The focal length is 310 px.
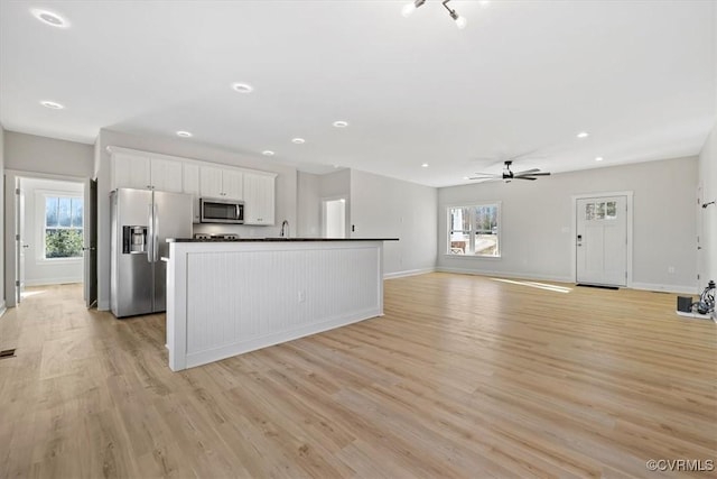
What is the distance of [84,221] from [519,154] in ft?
25.1

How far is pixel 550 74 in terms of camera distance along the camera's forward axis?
296cm

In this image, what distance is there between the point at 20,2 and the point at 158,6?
0.90 m

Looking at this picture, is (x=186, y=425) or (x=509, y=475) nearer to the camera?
(x=509, y=475)

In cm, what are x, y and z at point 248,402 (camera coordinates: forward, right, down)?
(213, -75, 110)

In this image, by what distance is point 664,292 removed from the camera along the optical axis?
6.22 metres

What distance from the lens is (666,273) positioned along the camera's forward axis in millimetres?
6281

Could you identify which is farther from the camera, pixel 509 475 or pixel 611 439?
pixel 611 439

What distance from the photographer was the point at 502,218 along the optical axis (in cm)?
856

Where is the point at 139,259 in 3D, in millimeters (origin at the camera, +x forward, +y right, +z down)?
(4488, -3124, 288)

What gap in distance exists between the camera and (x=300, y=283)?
353 centimetres

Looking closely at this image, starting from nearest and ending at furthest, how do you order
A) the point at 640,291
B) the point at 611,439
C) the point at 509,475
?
the point at 509,475
the point at 611,439
the point at 640,291

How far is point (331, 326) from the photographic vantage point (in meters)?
3.81

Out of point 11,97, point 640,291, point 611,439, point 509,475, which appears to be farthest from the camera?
point 640,291

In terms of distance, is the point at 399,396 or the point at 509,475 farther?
the point at 399,396

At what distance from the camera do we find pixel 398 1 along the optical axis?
2.06 meters

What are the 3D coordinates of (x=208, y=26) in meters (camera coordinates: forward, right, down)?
(2.31, -1.10, -1.56)

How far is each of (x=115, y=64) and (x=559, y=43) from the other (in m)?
3.77

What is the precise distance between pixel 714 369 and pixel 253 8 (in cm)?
453

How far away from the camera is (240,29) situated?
2.35m

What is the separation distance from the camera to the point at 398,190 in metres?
8.62

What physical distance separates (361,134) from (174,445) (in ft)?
13.8

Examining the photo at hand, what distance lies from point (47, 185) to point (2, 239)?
3255mm
